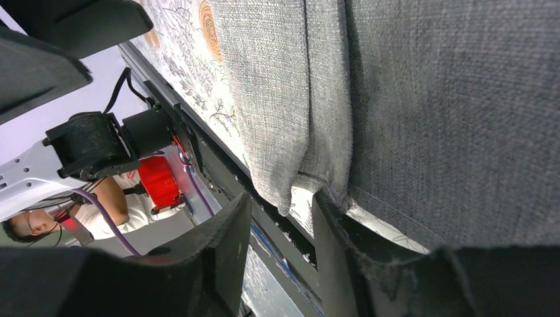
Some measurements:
closest to lens, the spot at [460, 196] or the spot at [385, 162] ... the spot at [460, 196]
closest to lens, the spot at [433, 164] or the spot at [354, 145] ... the spot at [433, 164]
closest to lens, the spot at [232, 55] or the napkin seen at [422, 99] ... the napkin seen at [422, 99]
closest to lens, the spot at [53, 113] or the spot at [477, 70] ... the spot at [477, 70]
